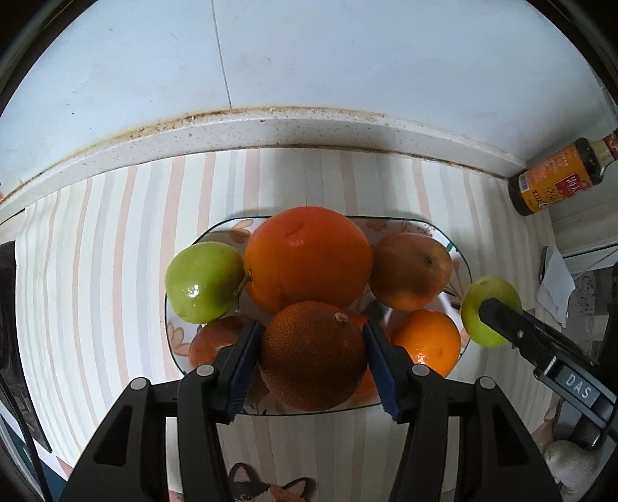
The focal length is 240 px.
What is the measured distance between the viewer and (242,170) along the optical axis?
0.208 metres

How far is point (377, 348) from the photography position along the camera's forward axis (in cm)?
8.6

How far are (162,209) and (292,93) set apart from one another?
161 millimetres

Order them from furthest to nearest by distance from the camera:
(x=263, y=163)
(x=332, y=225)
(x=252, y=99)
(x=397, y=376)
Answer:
(x=263, y=163) → (x=252, y=99) → (x=332, y=225) → (x=397, y=376)

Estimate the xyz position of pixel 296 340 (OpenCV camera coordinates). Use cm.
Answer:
(-0.6, 3.2, 9.3)

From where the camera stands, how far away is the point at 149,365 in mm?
170

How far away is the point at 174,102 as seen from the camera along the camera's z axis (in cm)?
14.3

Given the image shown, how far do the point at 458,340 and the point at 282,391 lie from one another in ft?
0.469

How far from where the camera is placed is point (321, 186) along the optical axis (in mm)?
214

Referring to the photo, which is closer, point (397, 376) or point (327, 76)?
point (397, 376)

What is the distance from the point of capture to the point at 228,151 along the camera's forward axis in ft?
0.685

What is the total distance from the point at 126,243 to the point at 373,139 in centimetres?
27.1

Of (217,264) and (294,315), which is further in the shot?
(217,264)

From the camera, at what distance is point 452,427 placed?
19.2cm

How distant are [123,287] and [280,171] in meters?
0.194

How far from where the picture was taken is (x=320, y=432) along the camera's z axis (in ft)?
0.588

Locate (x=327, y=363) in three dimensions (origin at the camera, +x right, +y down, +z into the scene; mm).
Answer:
(7, 41, 89)

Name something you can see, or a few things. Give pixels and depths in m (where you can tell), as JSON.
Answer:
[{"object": "dark sauce bottle", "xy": [555, 178]}, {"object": "wall ledge", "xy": [270, 128], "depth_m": 0.188}, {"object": "green apple", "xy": [202, 281], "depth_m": 0.131}, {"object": "reddish apple", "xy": [410, 270], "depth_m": 0.145}, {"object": "flowered plate", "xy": [461, 262], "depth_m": 0.192}]
